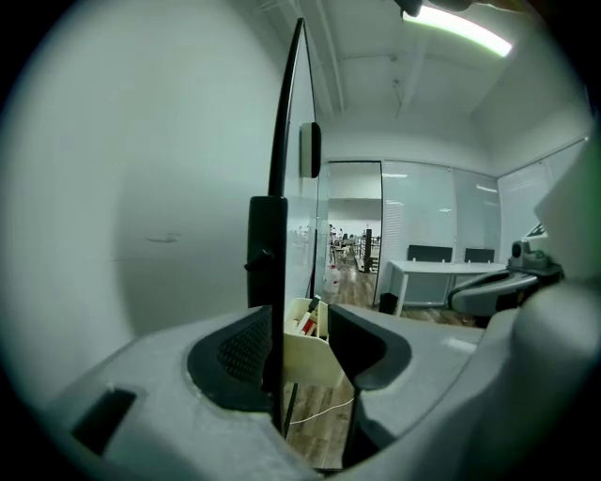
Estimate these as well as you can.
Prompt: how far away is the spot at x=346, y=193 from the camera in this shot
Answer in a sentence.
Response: From where the picture was taken, the spot at x=346, y=193 is about 2.45 m away.

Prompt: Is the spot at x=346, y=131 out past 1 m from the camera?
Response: Yes

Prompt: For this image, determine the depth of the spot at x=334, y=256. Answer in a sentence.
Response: The picture puts the spot at x=334, y=256 at a depth of 3.04 m.

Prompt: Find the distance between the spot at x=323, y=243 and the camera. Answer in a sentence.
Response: In this image, the depth of the spot at x=323, y=243 is roughly 2.20 m.

